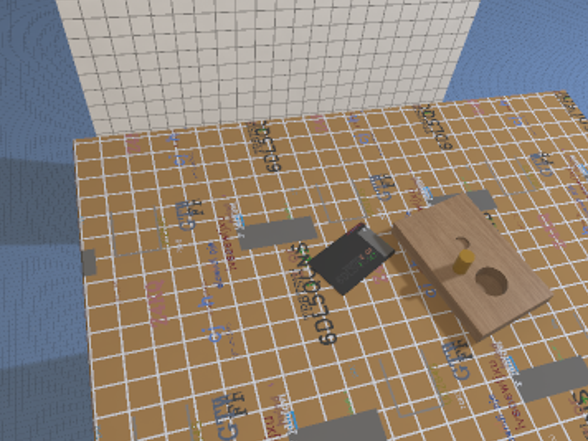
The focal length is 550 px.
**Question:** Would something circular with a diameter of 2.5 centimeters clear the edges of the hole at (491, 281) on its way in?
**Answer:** Yep.

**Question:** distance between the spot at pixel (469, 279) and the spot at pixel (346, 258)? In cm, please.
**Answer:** 13.3 centimeters.

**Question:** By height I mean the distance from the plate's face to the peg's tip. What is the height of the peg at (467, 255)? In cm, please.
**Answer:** 2.4 centimeters.

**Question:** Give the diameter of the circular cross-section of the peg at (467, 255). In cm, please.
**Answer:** 1.7 centimeters.

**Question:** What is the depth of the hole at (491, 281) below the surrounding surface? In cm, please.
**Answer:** 1.5 centimeters.

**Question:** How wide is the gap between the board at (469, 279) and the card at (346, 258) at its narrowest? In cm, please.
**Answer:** 1.1 centimeters.

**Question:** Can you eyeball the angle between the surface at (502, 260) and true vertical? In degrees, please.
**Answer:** 89°.

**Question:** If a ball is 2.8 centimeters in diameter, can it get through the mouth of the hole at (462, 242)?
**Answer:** Nope.

